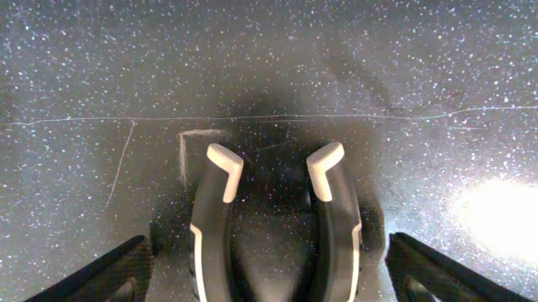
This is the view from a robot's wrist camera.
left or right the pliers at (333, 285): Right
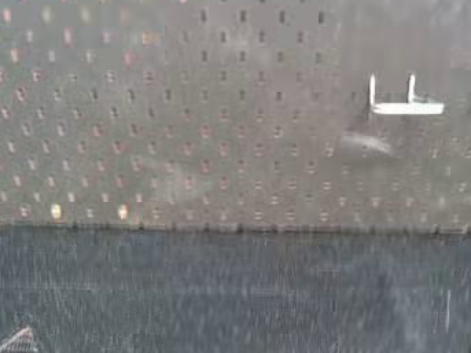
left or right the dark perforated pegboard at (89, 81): Left
